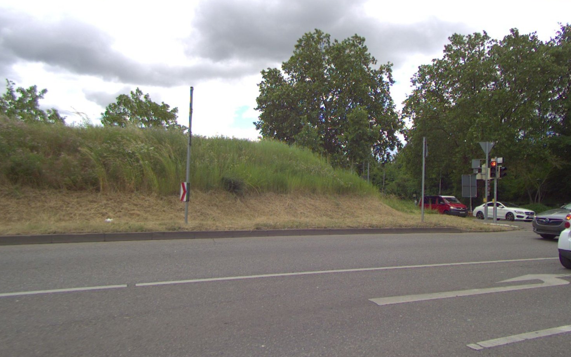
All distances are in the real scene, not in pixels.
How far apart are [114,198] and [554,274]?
10.9m

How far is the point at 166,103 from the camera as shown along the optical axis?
34.8 m

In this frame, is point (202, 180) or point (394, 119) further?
point (394, 119)

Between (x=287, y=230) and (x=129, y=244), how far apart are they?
438cm

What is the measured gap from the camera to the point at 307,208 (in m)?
14.7

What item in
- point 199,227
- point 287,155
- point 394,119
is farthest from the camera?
point 394,119

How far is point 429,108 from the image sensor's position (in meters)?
43.9

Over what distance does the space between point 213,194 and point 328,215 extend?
4119mm

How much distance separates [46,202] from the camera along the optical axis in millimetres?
10141

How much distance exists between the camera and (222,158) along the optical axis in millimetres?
15066

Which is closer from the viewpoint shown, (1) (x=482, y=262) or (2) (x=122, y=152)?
(1) (x=482, y=262)

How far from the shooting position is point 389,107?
3995 cm

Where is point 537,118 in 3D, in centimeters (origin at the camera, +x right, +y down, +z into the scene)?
(2740, -626, 4207)

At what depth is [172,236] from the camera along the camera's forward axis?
8872 millimetres

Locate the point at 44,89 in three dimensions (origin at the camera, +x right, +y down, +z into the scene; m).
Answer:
(-17.97, -6.36, 28.24)

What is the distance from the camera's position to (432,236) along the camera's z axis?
1101 centimetres

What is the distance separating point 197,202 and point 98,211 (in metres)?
3.15

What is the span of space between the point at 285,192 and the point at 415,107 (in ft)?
103

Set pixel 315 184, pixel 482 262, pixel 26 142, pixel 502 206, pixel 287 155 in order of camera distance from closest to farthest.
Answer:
1. pixel 482 262
2. pixel 26 142
3. pixel 315 184
4. pixel 287 155
5. pixel 502 206

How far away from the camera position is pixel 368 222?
12.3 meters

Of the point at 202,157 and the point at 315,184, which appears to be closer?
the point at 202,157

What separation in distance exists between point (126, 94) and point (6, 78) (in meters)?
8.31

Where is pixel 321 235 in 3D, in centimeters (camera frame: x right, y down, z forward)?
(96, 148, 1034)
